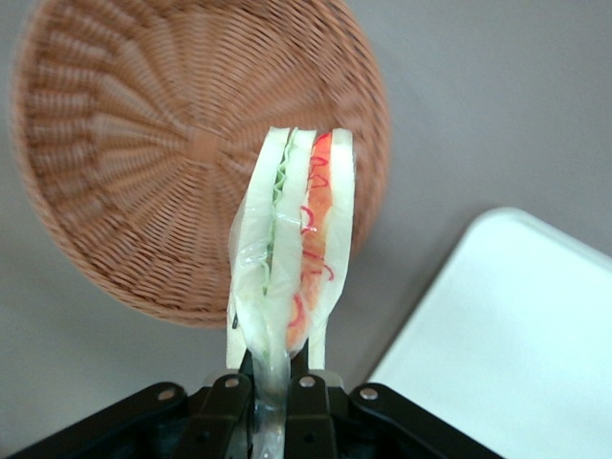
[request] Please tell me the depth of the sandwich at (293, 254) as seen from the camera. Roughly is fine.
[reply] approx. 17 centimetres
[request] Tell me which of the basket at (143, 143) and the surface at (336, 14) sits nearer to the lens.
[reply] the surface at (336, 14)
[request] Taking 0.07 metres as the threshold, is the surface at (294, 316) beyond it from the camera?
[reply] yes
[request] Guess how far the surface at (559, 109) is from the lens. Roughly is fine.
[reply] approx. 29 centimetres
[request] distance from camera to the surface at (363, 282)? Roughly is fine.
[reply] approx. 34 centimetres
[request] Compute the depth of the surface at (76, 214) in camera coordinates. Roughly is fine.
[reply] approx. 32 centimetres
